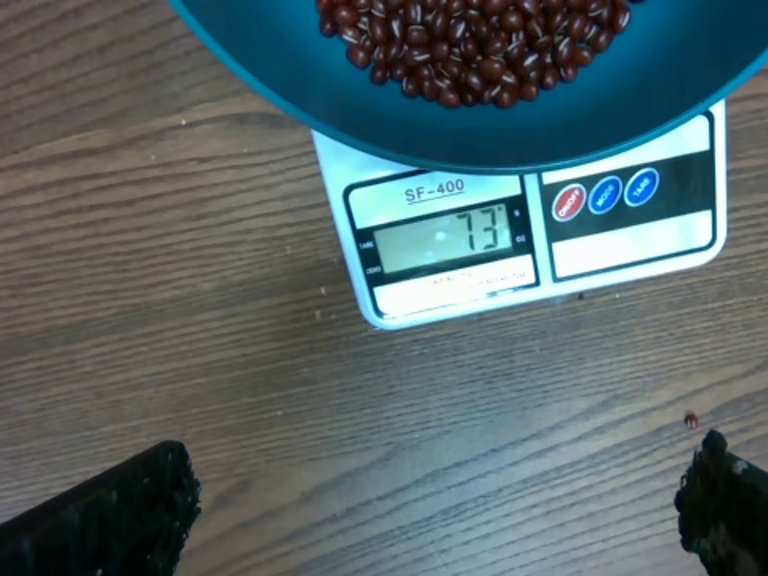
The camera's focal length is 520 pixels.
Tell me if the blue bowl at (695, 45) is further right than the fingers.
Yes
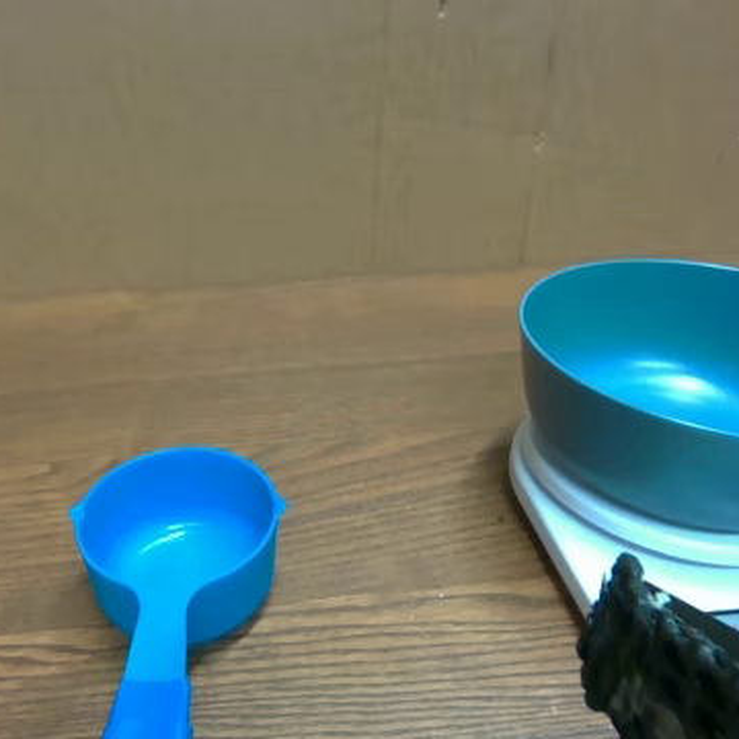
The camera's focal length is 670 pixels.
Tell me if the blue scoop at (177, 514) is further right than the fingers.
No
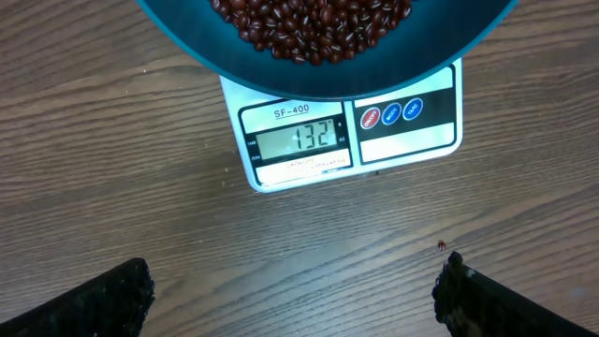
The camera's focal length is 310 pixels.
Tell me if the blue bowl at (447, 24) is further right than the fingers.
Yes
